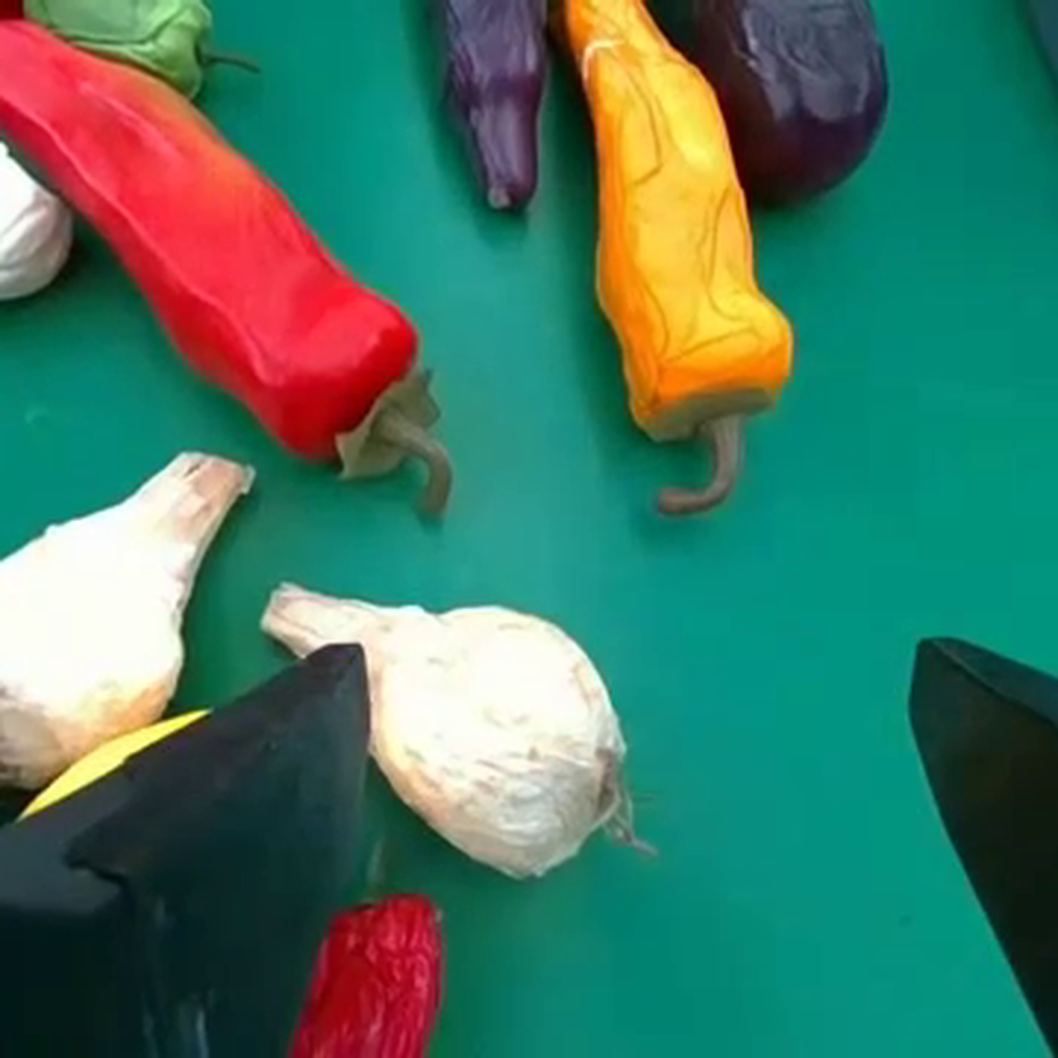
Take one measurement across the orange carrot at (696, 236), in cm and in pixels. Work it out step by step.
Actual size ~ 3.4 cm
Edge pixels: (596, 266), (751, 221)
Size in the image = sqrt((751 - 596)**2 + (266 - 221)**2) = 161 px
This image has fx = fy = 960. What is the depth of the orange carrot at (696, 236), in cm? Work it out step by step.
Depth = focal length * actual size / size in the image = 960 * 3.4 / 161 = 20.3 cm
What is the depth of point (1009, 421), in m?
0.232
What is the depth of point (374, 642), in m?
0.168
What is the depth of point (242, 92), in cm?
23.2
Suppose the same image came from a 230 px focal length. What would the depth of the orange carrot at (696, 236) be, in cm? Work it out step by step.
Depth = focal length * actual size / size in the image = 230 * 3.4 / 161 = 4.9 cm
